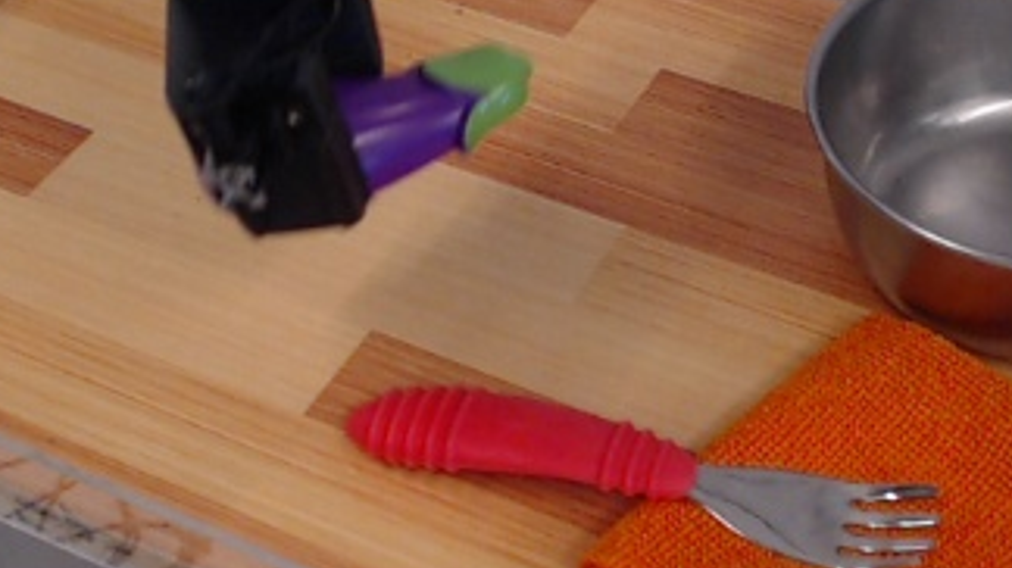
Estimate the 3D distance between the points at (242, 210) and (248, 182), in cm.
3.4
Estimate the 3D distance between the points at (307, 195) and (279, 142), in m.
0.027
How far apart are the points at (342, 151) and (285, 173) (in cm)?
1.6
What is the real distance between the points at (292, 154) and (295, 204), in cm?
2.7
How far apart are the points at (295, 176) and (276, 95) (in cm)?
3.4
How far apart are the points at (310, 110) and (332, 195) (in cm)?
2.6
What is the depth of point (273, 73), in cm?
37.0
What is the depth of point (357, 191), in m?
0.401
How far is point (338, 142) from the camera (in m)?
0.387
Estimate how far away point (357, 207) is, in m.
0.401
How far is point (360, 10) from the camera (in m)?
0.425
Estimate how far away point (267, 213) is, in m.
0.407
